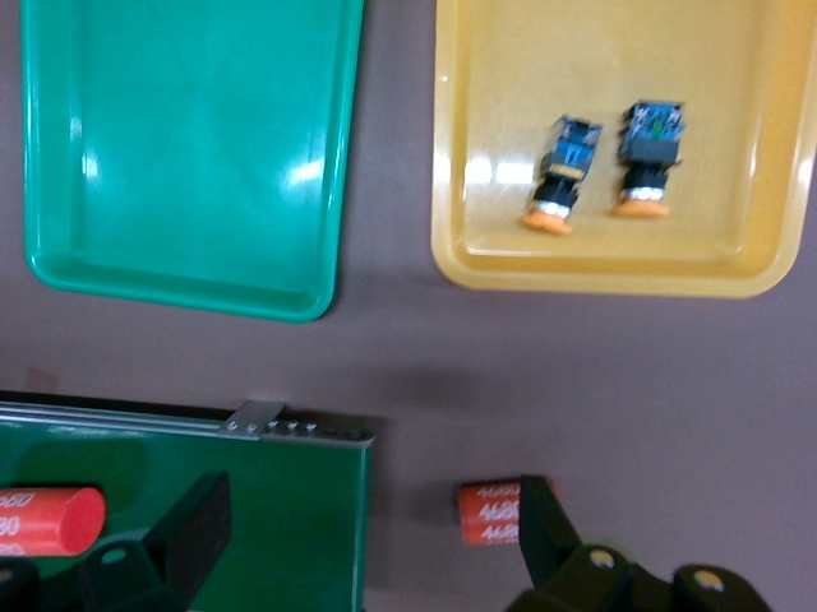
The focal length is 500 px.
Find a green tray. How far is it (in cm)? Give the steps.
Pixel: (192, 153)
Opposite edges: (23, 161), (345, 161)
Apparent size = 345 - 23 = 322 px
Actual size ≈ 25.3 cm
Distance from the camera = focal length * actual size / apparent size = 500 * 25.3 / 322 = 39.3 cm
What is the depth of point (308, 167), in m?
0.39
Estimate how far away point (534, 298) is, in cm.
39.8
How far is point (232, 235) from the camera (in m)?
0.40
